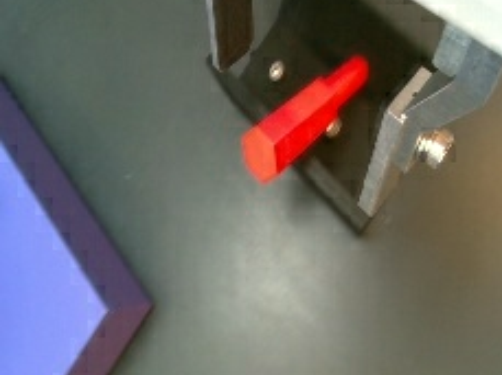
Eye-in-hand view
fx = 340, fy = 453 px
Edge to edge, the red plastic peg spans 0.024 m.
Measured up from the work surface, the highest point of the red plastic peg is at 0.086 m.
